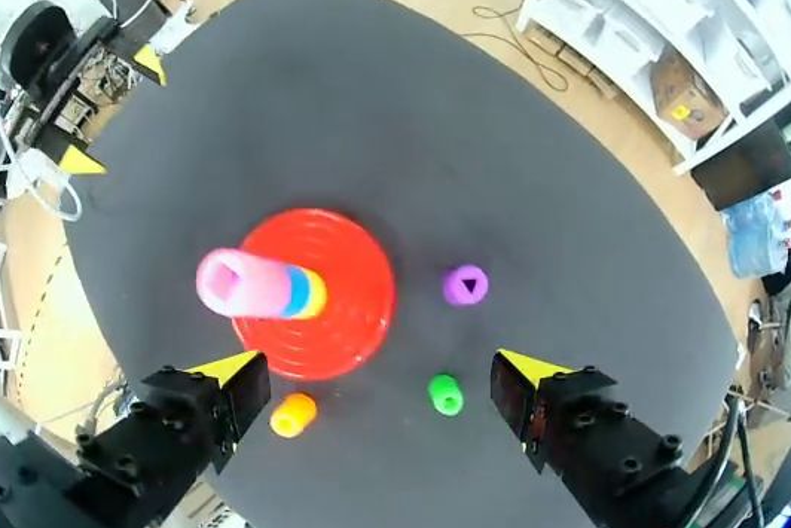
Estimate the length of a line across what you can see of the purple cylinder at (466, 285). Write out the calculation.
Real size ~ 3.4 cm
Opposite edges: (466, 265), (466, 305)
Apparent size = 305 - 265 = 40 px
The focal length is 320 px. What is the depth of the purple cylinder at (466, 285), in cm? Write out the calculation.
Depth = focal length * real size / apparent size = 320 * 3.4 / 40 = 27.2 cm
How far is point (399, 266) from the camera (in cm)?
31.2
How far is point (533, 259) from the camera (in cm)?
31.0
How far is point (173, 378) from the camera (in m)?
0.066
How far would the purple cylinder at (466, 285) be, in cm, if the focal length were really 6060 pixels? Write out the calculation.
Depth = focal length * real size / apparent size = 6060 * 3.4 / 40 = 515.1 cm
